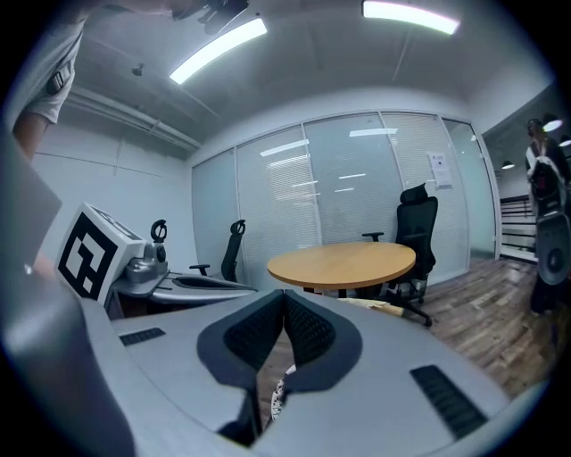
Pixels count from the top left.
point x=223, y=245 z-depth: 199.7 centimetres
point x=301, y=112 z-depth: 159.9 centimetres
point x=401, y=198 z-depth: 117.0 centimetres
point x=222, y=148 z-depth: 201.0 centimetres
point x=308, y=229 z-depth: 161.2 centimetres
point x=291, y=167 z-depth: 165.8 centimetres
